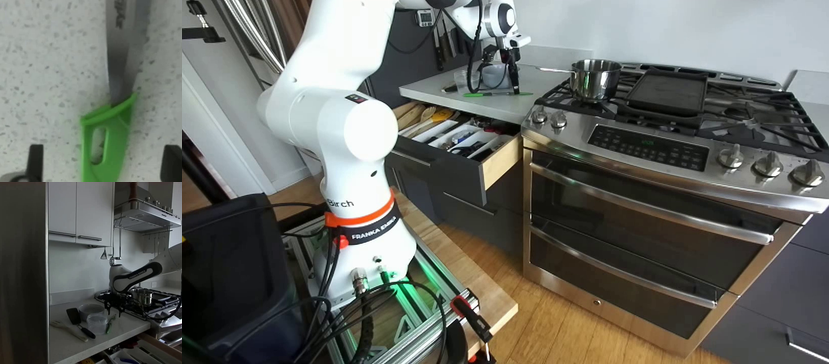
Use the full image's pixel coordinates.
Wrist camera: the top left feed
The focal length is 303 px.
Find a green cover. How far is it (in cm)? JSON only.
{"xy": [110, 145], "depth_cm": 17.3}
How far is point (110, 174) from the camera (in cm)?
18.6
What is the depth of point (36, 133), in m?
0.172
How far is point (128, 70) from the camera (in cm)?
15.3
